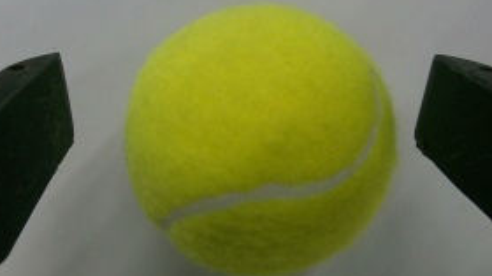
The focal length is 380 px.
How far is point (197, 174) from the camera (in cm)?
7.0
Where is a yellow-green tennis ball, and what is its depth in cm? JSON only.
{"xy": [262, 134], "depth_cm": 6.8}
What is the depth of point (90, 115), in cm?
13.4
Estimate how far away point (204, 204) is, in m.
0.07
